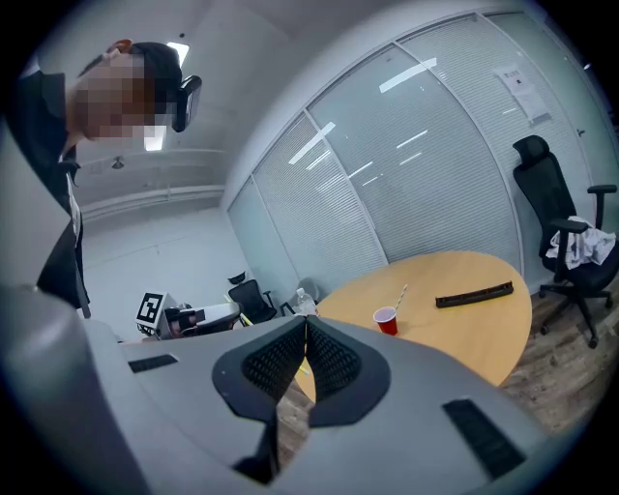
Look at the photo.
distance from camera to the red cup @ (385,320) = 413 millimetres
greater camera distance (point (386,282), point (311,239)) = point (311,239)
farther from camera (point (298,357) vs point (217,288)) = point (217,288)
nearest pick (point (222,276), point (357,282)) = point (357,282)
